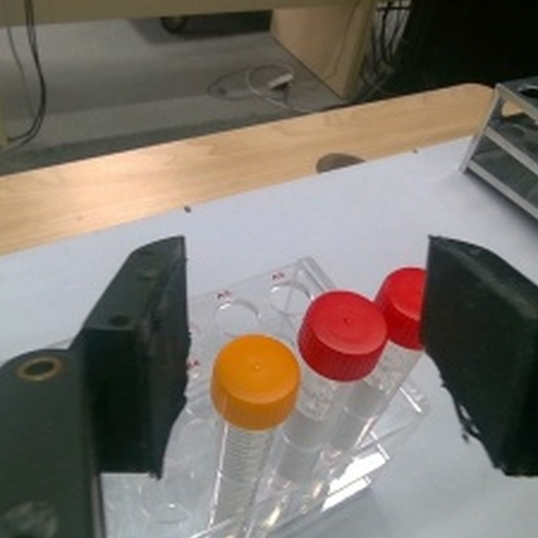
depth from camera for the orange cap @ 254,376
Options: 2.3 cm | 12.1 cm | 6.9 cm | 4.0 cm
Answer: 12.1 cm
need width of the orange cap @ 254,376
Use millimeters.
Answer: 20 mm
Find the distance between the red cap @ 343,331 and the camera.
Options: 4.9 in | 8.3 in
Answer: 4.9 in
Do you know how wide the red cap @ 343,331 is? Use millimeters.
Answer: 20 mm
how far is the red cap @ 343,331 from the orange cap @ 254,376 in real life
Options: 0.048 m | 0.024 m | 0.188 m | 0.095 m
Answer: 0.024 m
